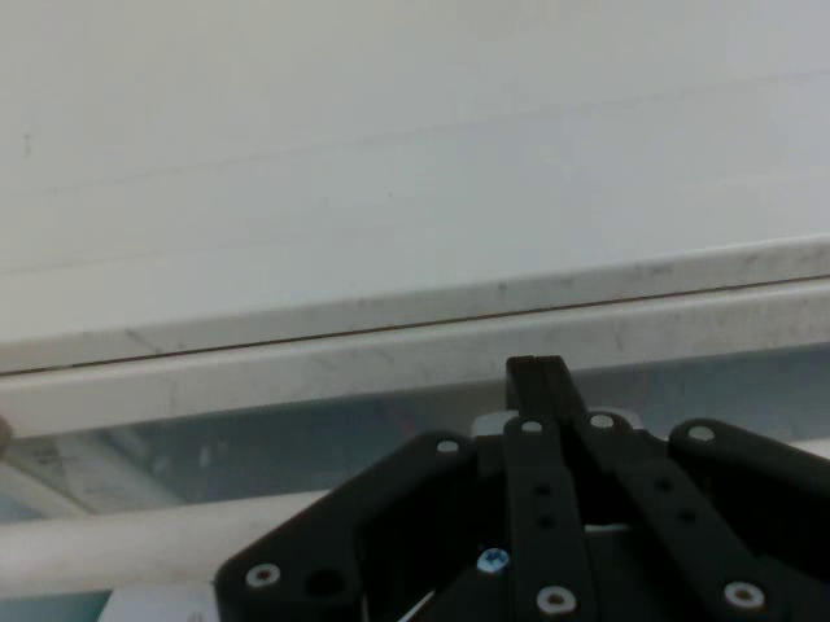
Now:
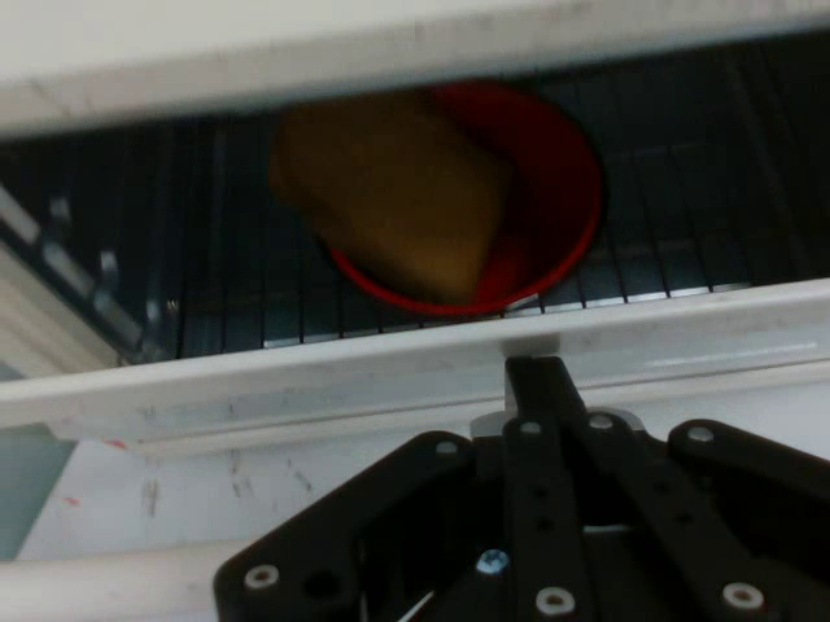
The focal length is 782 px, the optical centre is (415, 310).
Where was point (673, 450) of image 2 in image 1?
on the gripper
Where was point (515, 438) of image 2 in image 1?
on the gripper
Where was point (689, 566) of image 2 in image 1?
on the gripper
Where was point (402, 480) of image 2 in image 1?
on the gripper
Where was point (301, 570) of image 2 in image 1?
on the gripper
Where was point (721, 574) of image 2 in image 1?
on the gripper
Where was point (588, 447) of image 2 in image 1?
on the gripper
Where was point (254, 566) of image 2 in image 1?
on the gripper
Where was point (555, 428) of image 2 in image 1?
on the gripper
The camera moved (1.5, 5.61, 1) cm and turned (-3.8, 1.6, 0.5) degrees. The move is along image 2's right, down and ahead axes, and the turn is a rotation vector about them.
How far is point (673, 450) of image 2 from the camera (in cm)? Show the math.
In image 1: it moves with the camera, so can't triangulate
Depth by eye ≈ 14.0 cm
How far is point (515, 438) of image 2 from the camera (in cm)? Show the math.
In image 1: it moves with the camera, so can't triangulate
Depth by eye ≈ 14.0 cm
